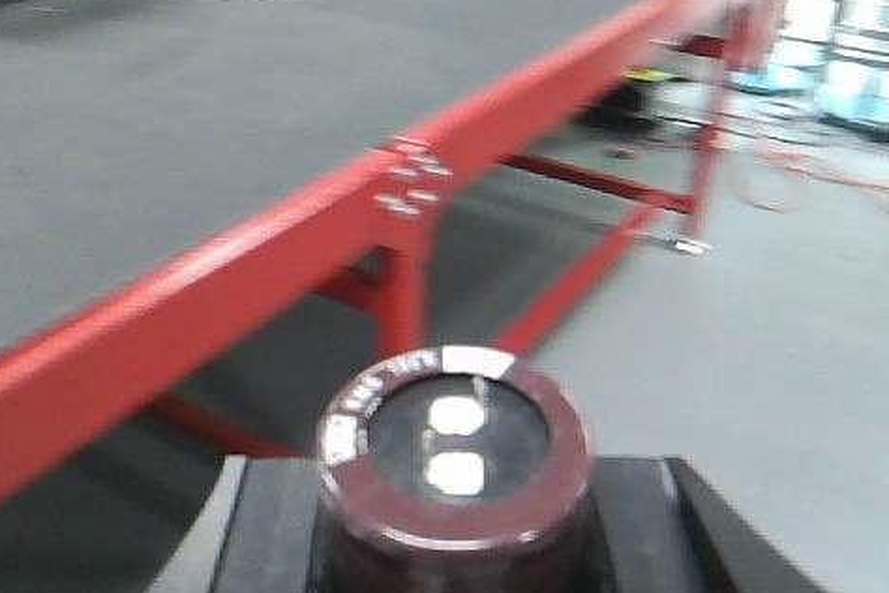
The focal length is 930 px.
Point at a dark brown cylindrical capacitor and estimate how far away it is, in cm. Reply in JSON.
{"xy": [451, 453], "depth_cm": 9.9}
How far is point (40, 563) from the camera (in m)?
1.616
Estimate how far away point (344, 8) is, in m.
1.194
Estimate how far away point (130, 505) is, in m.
1.726
